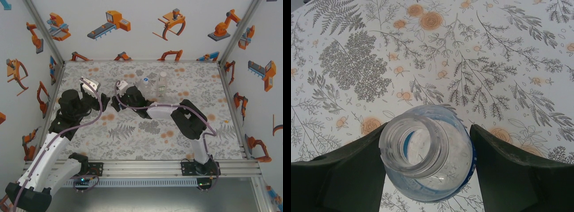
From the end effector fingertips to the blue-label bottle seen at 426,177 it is 6.0 centimeters.
